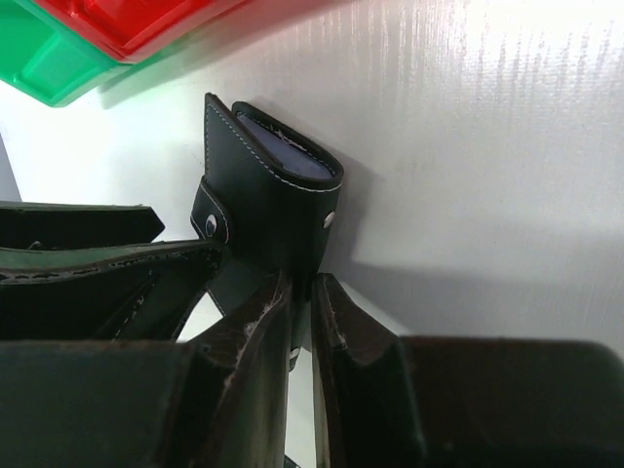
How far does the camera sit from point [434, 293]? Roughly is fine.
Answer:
Approx. 13 centimeters
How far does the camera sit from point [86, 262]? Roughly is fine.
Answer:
Approx. 11 centimeters
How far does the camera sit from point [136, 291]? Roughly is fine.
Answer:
Approx. 13 centimeters
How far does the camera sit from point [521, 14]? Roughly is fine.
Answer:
Approx. 9 centimeters
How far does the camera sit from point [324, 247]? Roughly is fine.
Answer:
Approx. 14 centimeters
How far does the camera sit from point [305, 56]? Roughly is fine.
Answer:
Approx. 13 centimeters
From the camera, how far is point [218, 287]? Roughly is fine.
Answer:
Approx. 18 centimeters
